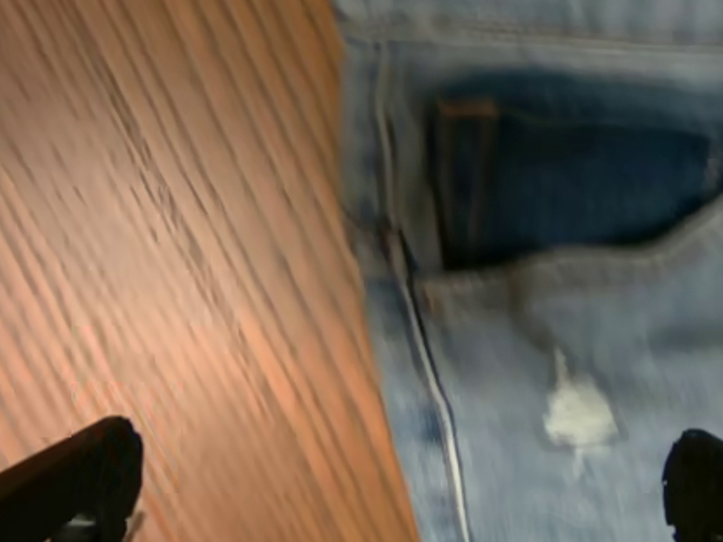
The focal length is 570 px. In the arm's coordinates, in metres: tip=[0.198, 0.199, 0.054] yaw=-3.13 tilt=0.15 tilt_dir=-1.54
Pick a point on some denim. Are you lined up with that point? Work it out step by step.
Denim: at (652, 147)
Where the gripper would land: (405, 306)
Gap right in the picture ≈ 0.061 m
Gap up in the picture ≈ 0.044 m
Picture right, in the arm's axes = (cos(yaw), sin(yaw)) = (cos(-3.13), sin(-3.13)) = (-1.000, -0.012)
Picture up, in the arm's axes = (-sin(yaw), cos(yaw)) = (0.012, -1.000)
Move = gap right · picture right + gap up · picture up = 0.061 · (-1.000, -0.012) + 0.044 · (0.012, -1.000) = (-0.060, -0.045) m
New position = tip + move = (0.198, 0.199) + (-0.060, -0.045) = (0.138, 0.154) m
Length of the move = √((-0.060)² + (-0.045)²) = 0.075 m
Lined up (within 0.02 m)? 0.075 ≥ 0.02, so no
